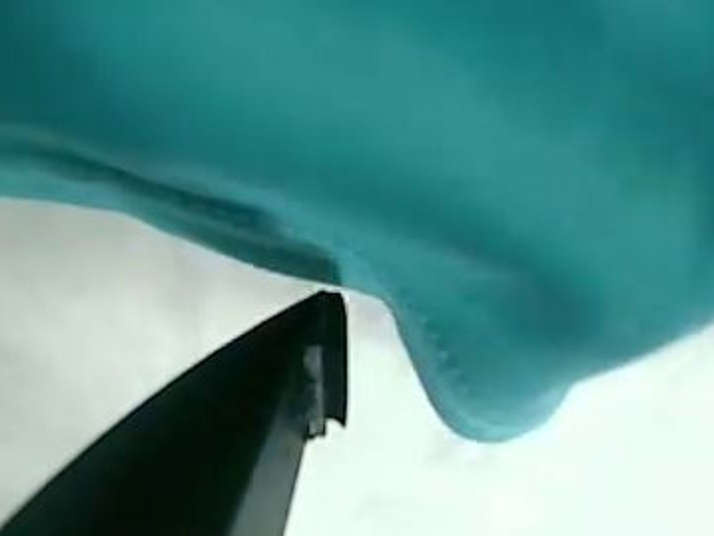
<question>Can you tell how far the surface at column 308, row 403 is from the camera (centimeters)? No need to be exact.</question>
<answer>12 centimeters</answer>
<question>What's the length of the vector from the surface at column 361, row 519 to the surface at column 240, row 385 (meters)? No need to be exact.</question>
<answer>0.08 meters</answer>
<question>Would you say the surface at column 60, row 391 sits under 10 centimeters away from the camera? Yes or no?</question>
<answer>No</answer>
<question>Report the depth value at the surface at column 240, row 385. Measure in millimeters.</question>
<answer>113 millimeters</answer>
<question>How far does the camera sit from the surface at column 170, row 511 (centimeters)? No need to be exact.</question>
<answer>9 centimeters</answer>
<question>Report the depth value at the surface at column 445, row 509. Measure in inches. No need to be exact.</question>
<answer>7 inches</answer>
